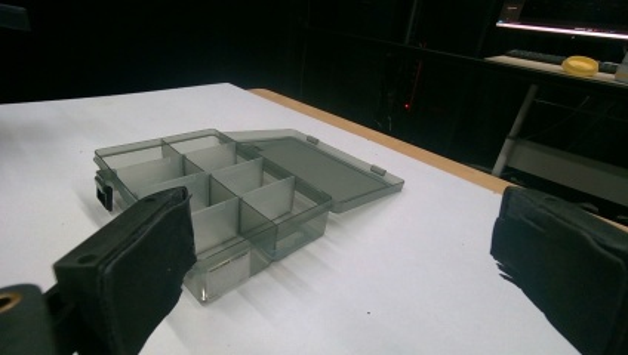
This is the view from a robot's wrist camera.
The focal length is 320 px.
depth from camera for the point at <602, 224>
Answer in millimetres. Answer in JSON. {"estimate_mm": 67}
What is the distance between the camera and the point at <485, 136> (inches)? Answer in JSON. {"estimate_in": 72.3}
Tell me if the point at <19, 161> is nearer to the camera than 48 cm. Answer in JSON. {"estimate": true}
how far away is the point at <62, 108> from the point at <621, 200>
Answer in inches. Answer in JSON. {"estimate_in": 73.3}
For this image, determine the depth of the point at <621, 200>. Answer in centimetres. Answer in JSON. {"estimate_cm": 131.9}
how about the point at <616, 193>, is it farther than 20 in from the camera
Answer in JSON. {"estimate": true}
